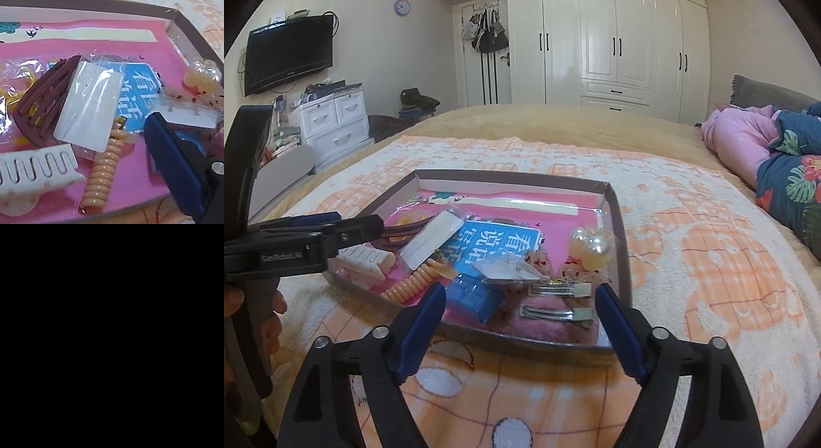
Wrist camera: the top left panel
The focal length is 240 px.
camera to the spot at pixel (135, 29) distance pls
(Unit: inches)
Close to 12.4 in.
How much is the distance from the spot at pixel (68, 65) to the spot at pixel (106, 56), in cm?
approx 7.2 cm
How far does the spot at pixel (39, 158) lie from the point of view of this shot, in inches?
It's about 5.4 in away.
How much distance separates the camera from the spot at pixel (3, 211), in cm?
Around 13.7 cm.
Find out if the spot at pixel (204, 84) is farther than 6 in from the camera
Yes
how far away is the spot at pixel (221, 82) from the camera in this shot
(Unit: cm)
Close to 28.0 cm.
